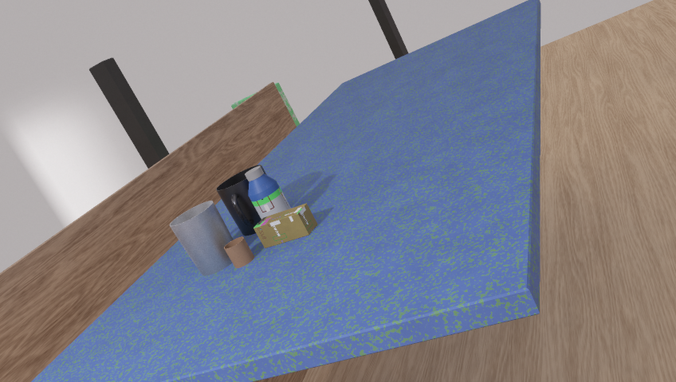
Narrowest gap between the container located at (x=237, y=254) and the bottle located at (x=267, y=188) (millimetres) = 66
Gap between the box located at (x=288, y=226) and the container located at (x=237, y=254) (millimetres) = 22
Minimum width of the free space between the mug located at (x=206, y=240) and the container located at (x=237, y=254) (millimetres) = 17
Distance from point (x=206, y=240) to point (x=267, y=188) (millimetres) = 133
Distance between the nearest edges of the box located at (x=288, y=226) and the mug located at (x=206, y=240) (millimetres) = 55
